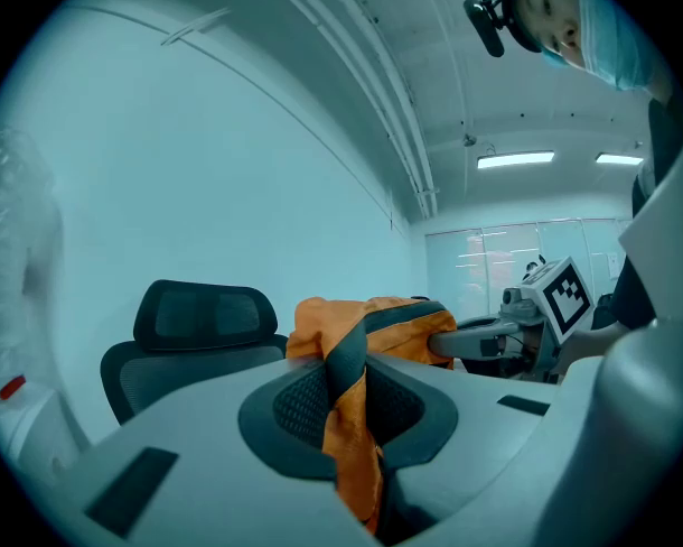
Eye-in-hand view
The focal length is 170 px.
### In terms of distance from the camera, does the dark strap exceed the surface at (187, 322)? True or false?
False.

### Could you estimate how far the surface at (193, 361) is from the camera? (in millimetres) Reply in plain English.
The surface at (193, 361) sits about 305 mm away.

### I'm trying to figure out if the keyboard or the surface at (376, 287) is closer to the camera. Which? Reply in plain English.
I can't see the keyboard here.

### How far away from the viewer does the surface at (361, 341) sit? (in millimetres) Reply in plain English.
Approximately 95 mm.

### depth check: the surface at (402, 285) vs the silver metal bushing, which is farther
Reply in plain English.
I can't answer that: there isn't a silver metal bushing in the photo.

